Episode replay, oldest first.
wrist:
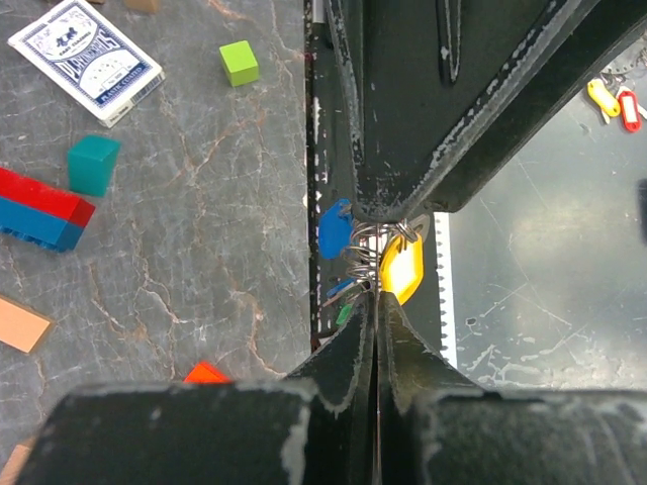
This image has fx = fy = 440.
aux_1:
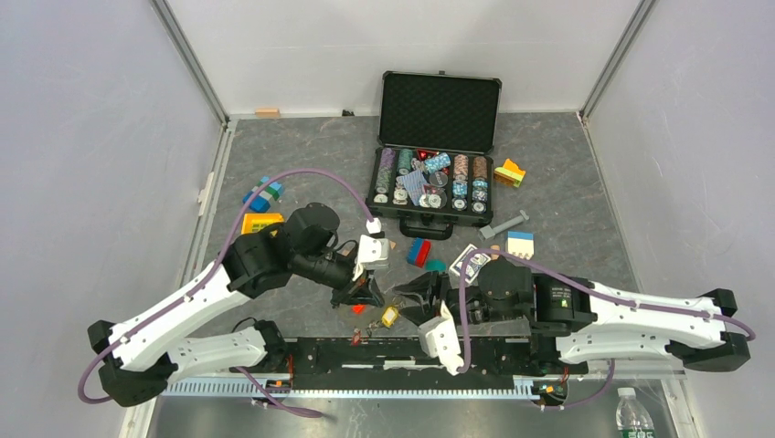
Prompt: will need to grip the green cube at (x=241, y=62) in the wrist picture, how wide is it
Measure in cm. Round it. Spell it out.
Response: three centimetres

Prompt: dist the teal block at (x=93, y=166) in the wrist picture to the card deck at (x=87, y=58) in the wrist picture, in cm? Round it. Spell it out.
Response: nine centimetres

